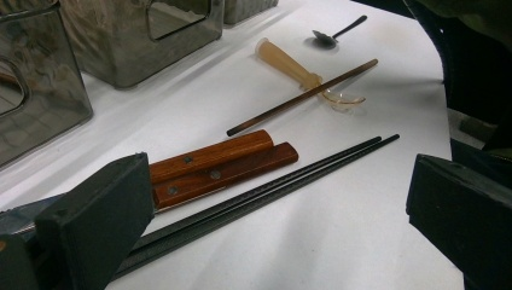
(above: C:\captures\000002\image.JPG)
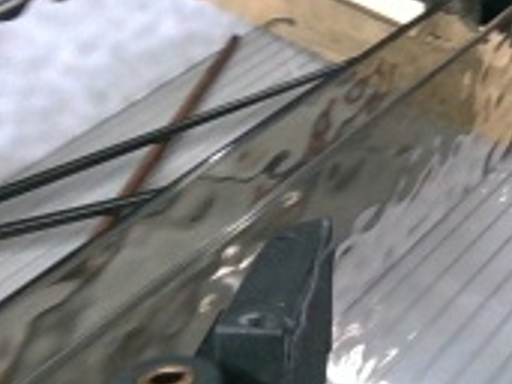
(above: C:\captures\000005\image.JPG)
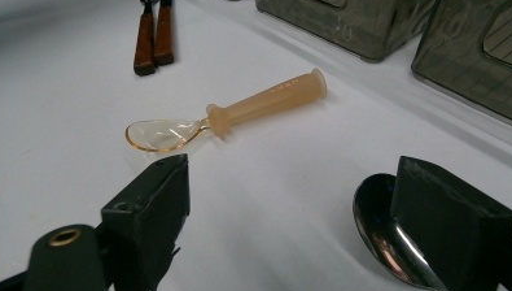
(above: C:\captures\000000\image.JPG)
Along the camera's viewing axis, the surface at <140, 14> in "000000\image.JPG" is 12.5 inches out.
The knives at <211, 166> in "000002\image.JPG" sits 6.6 inches from the camera.
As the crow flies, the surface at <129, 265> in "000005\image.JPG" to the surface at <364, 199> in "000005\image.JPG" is 3.0 inches.
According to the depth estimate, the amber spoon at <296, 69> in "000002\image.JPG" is 10.4 inches from the camera.
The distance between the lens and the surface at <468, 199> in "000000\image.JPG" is 2.6 inches.
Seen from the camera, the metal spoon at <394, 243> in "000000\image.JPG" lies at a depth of 4.4 inches.
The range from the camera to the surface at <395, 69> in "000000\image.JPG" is 8.1 inches.
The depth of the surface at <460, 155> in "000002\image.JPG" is 12.9 inches.
